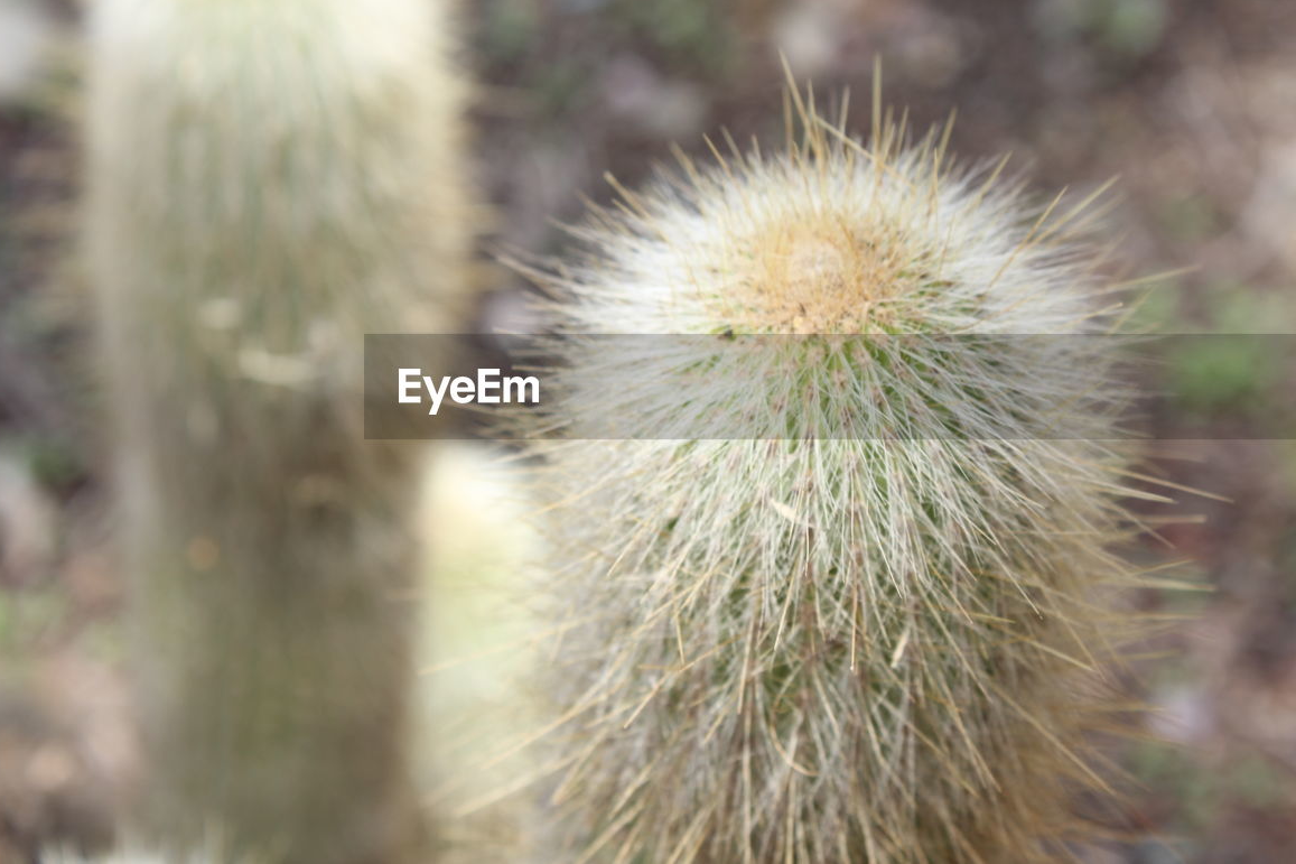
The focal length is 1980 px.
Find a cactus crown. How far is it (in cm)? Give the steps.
Location: (836, 245)
Endpoints: (599, 245), (1085, 250)
Span in pixels = √((1085 - 599)² + (250 - 245)²) = 486 px
Real span ≈ 5.1 cm
Depth = focal length × real span / span in pixels = 1980 × 5.1 / 486 = 20.8 cm
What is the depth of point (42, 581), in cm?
43.1
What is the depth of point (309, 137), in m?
0.272
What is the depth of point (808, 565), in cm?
20.0
